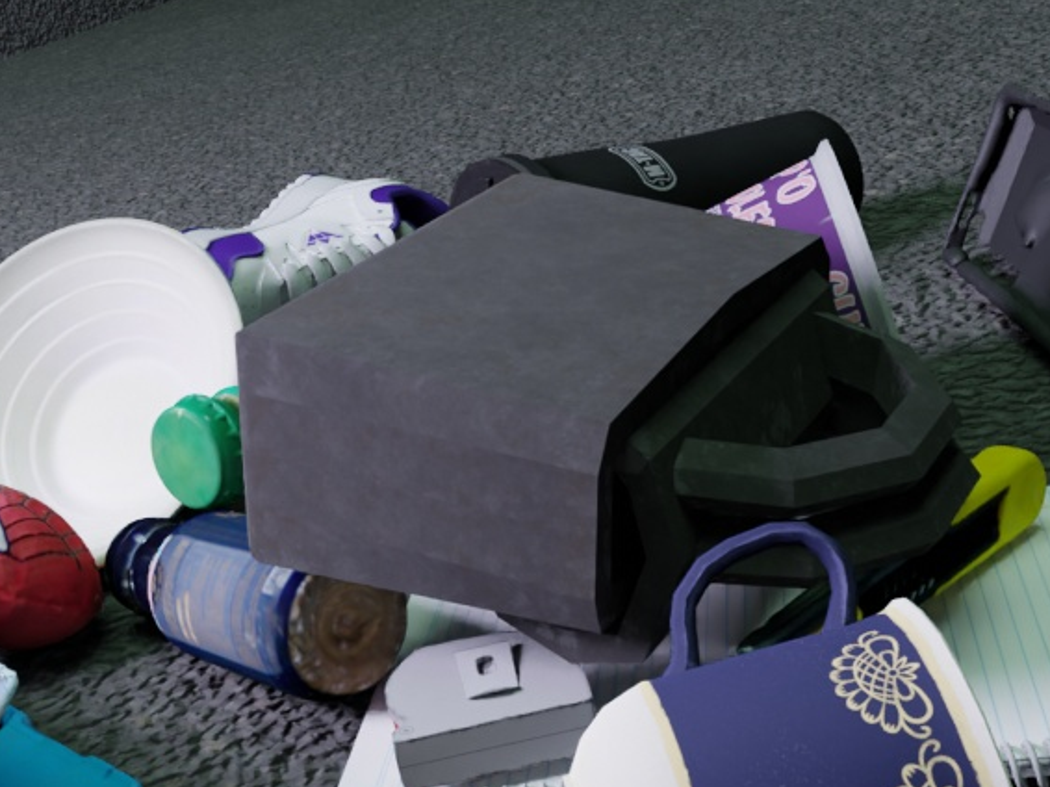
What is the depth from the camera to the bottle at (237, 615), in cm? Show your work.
Edges: (116, 535), (390, 671)
Actual size parallel to the image plane ~ 11.1 cm
Size in the image = sqrt((390 - 116)**2 + (671 - 535)**2) = 306 px
Focal length ~ 1700 px
Depth = focal length * actual size / size in the image = 1700 * 11.1 / 306 = 61.7 cm
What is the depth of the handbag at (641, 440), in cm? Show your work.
Edges: (237, 346), (961, 506)
Actual size parallel to the image plane ~ 24.2 cm
Size in the image = sqrt((961 - 237)**2 + (506 - 346)**2) = 741 px
Depth = focal length * actual size / size in the image = 1700 * 24.2 / 741 = 55.5 cm
